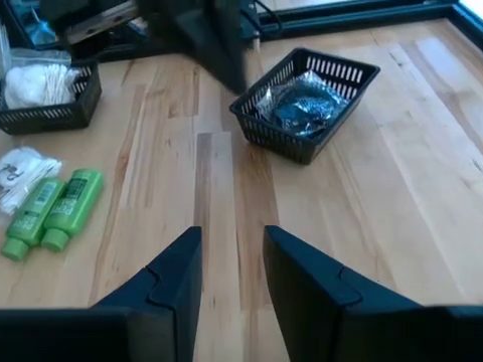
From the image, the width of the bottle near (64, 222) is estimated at 3.7 centimetres.
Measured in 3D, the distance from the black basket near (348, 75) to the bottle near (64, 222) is 37.4 centimetres.
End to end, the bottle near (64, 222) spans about 9.9 centimetres.
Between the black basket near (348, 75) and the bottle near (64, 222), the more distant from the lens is the black basket.
